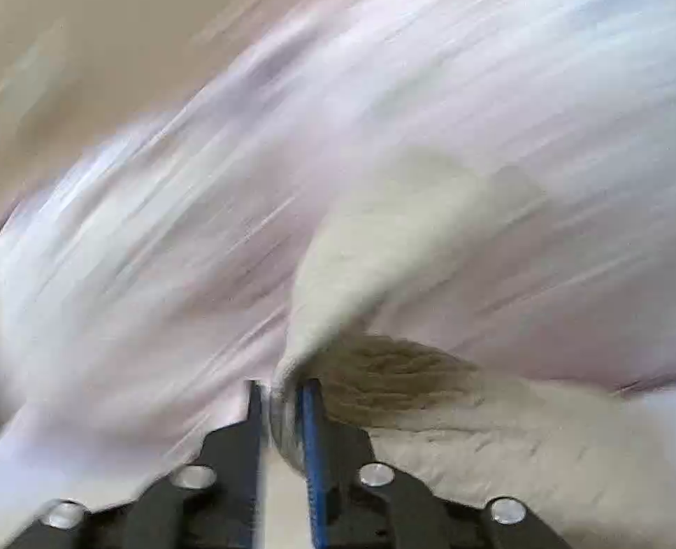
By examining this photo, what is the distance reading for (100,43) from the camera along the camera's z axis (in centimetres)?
42.7

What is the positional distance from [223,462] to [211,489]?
11 mm

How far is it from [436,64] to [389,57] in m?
0.037

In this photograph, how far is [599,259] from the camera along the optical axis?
0.261 m

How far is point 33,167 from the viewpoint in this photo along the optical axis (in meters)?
0.511

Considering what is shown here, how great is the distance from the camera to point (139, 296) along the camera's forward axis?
1.225 feet

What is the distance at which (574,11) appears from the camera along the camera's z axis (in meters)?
0.231

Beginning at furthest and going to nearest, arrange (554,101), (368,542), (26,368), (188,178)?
(26,368), (188,178), (554,101), (368,542)

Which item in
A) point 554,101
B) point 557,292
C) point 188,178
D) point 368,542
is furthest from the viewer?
point 188,178

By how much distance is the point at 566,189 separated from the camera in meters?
0.249

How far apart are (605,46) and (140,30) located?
482mm

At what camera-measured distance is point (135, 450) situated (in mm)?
407

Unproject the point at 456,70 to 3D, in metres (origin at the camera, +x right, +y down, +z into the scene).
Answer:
(0.084, -0.139, 0.265)

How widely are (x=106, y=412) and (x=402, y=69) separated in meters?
0.441

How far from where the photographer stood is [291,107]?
0.354 m

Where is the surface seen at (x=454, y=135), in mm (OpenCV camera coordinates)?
(79, -92, 270)

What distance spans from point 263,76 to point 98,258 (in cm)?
23.8

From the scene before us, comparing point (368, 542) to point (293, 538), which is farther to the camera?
point (293, 538)

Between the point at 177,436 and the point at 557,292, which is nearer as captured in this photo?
the point at 557,292

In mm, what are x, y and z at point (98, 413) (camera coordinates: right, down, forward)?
(-264, 155, 408)

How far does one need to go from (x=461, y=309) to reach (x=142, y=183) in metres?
0.296

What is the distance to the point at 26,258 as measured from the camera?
410 millimetres

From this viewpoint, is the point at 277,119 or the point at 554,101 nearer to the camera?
the point at 554,101
